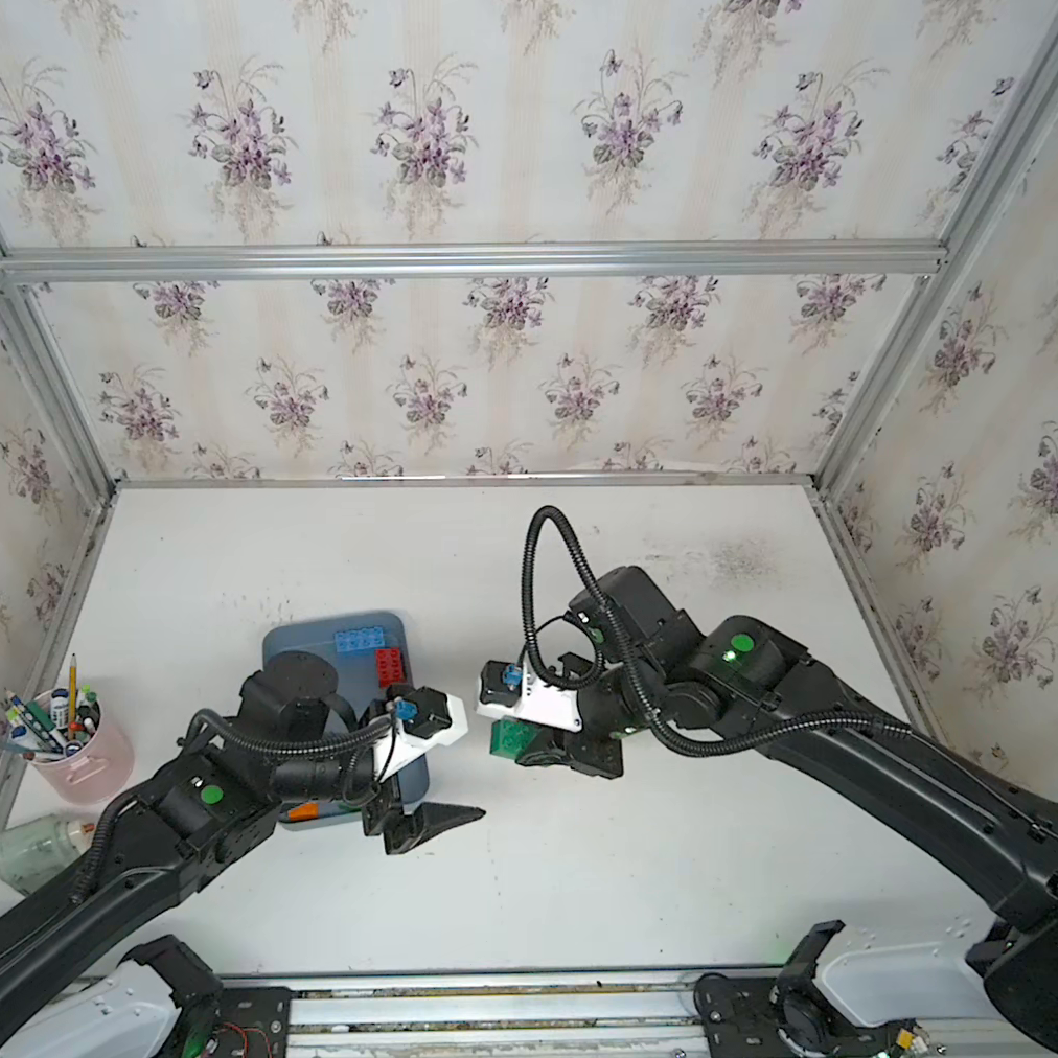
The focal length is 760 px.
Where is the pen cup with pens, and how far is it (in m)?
(74, 745), 0.821 m
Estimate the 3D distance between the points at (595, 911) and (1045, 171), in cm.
96.6
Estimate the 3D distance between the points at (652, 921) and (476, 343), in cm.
78.0
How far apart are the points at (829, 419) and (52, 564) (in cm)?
121.3
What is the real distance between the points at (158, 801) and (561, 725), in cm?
32.2
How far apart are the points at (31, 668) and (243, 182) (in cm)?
71.0
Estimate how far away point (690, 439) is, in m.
1.25
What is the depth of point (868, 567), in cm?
119.0
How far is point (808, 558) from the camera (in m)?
1.15
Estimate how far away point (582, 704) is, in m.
0.65
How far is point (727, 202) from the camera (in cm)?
95.5
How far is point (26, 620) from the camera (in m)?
1.07
